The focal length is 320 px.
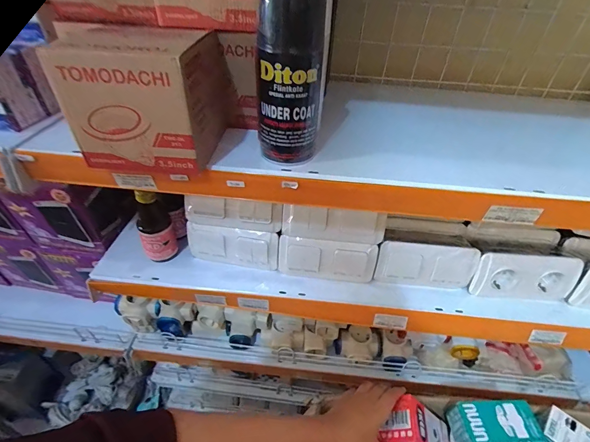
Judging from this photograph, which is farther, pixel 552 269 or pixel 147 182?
pixel 552 269

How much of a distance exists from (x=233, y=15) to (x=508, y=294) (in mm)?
547

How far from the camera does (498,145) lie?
500mm

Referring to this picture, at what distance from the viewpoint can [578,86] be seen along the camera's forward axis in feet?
1.958

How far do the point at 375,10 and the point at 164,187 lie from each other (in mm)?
459

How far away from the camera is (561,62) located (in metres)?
0.571

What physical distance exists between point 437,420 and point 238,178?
486 mm

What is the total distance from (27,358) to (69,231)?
2.870ft

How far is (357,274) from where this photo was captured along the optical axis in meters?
0.508

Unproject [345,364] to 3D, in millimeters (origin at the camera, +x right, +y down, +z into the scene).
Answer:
(102, 288, 639)

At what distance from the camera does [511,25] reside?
542mm

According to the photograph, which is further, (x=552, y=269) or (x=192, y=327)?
(x=192, y=327)

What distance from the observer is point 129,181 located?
376 mm

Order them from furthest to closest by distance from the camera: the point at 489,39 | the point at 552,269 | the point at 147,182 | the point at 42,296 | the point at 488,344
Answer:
1. the point at 42,296
2. the point at 488,344
3. the point at 489,39
4. the point at 552,269
5. the point at 147,182

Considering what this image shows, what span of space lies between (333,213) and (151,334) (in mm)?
498

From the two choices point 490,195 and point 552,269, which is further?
point 552,269

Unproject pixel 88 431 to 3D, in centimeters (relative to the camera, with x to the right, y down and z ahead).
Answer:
(-19.3, 19.6, 29.8)

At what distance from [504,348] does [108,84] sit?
0.786 metres

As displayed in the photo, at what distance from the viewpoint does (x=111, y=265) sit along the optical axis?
1.805 ft

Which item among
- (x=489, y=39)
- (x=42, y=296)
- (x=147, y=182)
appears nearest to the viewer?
(x=147, y=182)

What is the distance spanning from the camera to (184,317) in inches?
25.21

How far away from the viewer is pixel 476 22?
0.543m

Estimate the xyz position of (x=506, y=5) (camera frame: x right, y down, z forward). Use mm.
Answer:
(348, -355, 527)
